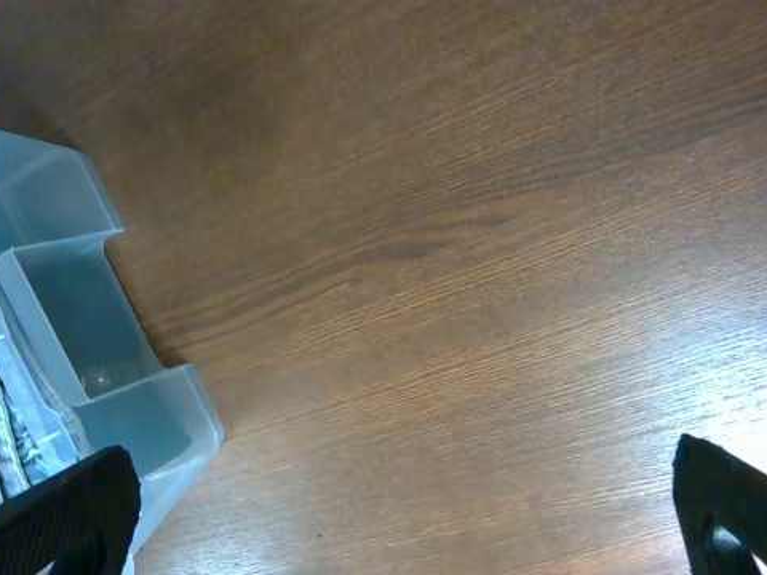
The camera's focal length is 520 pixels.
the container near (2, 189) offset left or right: left by 27 centimetres
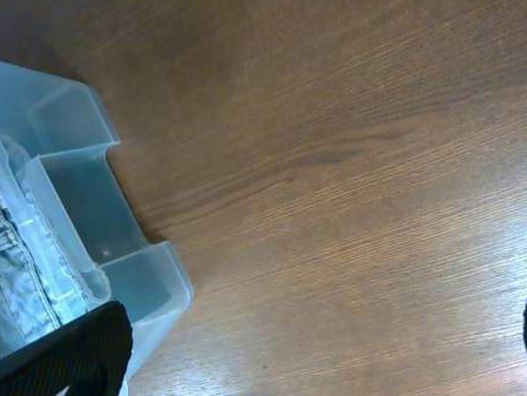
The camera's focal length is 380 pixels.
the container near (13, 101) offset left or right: left by 26 centimetres
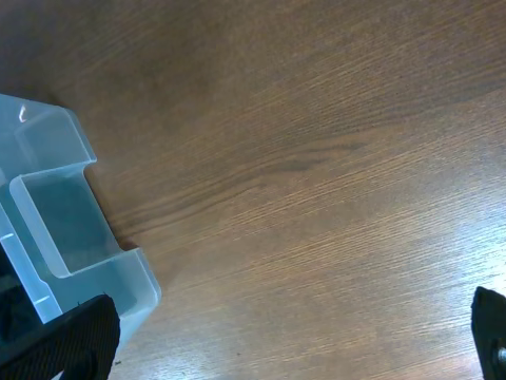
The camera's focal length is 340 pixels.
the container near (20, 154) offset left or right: left by 24 centimetres
